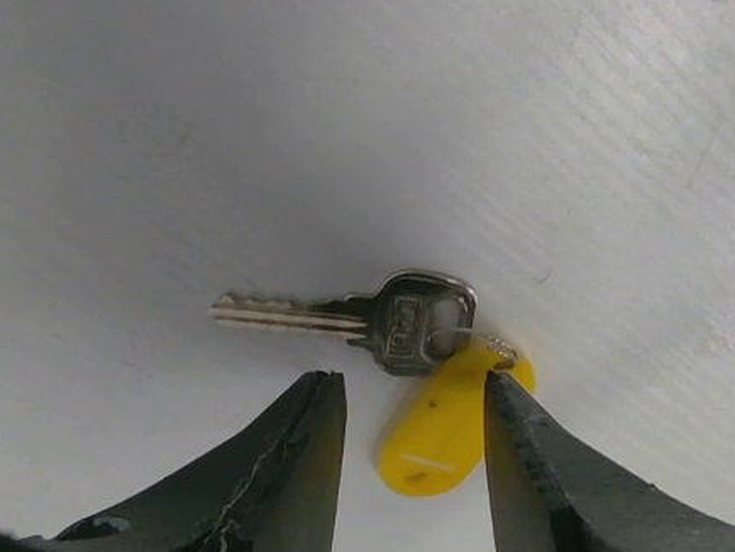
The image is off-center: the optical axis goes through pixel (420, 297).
Estimate the silver key's position minus the fingertip point, component-wise along the camera axes x right, y down, z forward, in cm.
=> (-0.1, -1.4, -0.1)
Camera-frame coordinates of the yellow tag (x right, y down, z forward), in cm?
=> (0.3, 3.4, 16.4)
